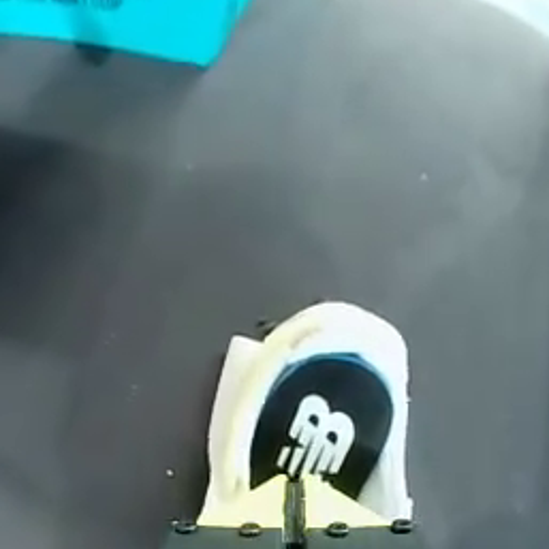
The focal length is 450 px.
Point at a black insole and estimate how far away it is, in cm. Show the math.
Pixel: (323, 424)
Edges: (260, 418), (390, 430)
Size in the image = sqrt((390 - 260)**2 + (430 - 418)**2) = 131 px
Actual size ~ 5.8 cm
Depth = focal length * actual size / size in the image = 450 * 5.8 / 131 = 19.9 cm
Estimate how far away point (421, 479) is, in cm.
28.6
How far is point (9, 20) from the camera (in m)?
0.280
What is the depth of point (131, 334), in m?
0.267
